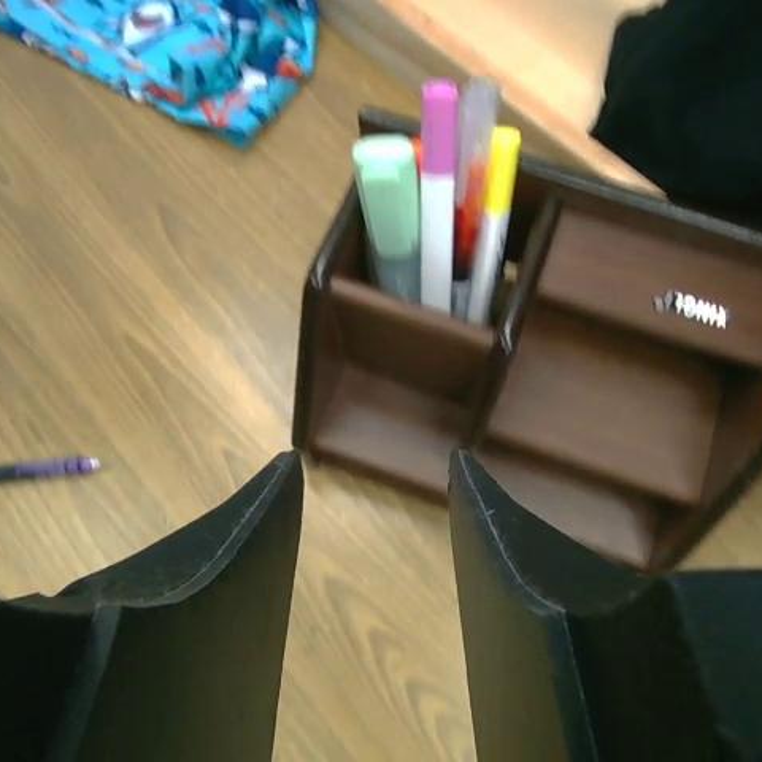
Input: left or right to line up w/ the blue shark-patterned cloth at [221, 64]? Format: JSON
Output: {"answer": "left"}
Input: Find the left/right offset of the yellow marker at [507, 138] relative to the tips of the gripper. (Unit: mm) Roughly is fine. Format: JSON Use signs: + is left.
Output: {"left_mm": -47}
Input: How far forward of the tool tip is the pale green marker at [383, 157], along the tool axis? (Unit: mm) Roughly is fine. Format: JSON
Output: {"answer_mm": 125}
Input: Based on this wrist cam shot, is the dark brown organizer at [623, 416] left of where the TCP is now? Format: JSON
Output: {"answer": false}
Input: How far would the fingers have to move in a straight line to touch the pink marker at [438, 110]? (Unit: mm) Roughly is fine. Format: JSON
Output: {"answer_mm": 129}
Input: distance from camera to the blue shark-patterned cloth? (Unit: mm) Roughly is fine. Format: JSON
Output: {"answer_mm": 428}
